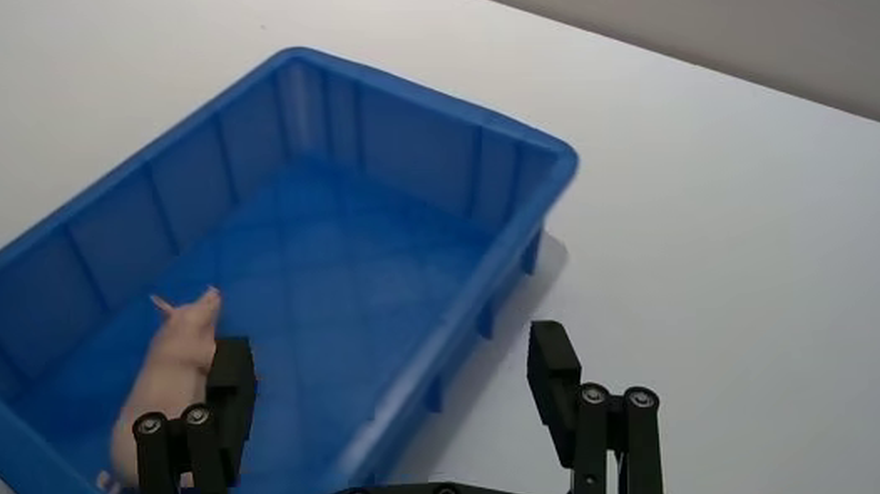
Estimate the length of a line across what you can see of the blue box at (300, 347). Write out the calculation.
Actual size ≈ 18.3 cm
Edges: (155, 140), (388, 471)
Size in the image = √((388 - 155)² + (471 - 140)²) = 405 px
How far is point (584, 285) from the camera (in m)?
0.34
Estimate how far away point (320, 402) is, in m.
0.30
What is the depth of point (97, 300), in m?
0.31
